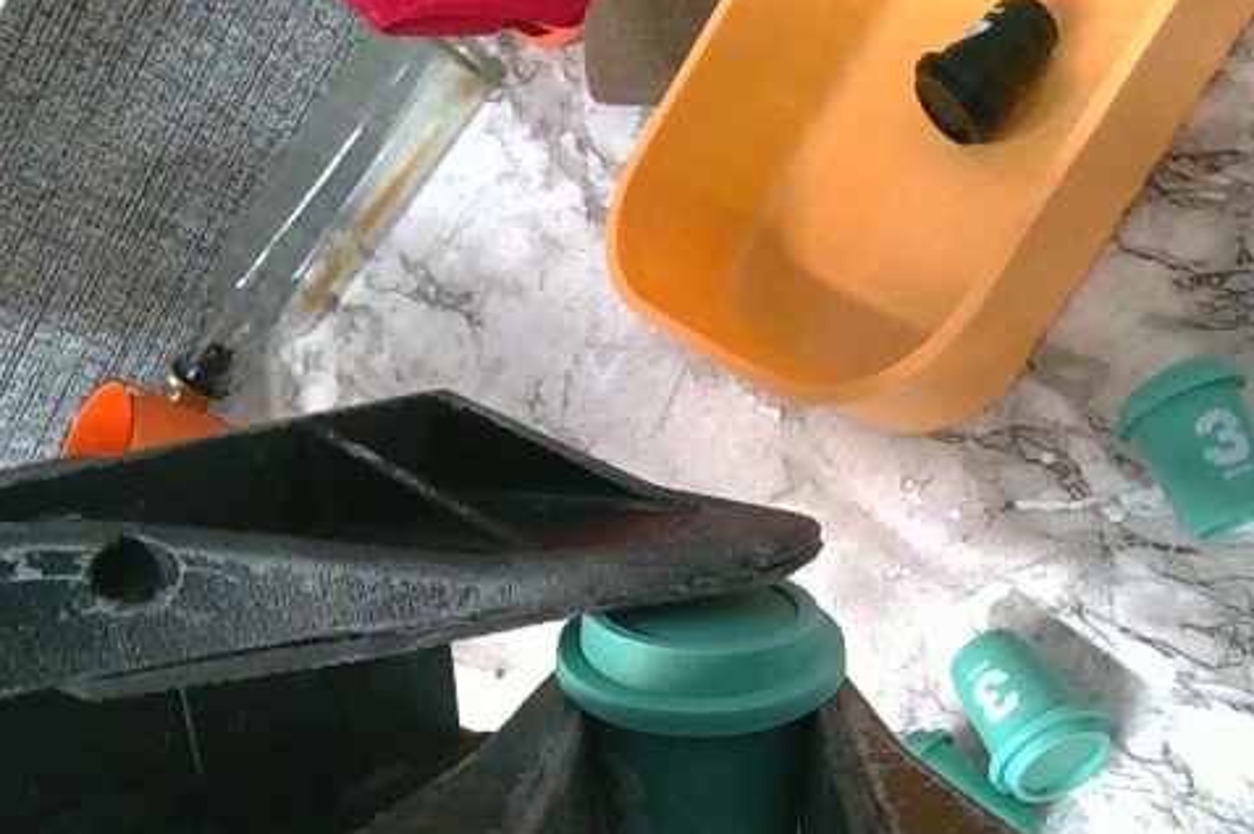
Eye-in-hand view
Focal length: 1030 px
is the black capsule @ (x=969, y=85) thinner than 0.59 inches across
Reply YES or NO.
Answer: NO
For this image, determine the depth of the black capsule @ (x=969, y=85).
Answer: ~13.3 inches
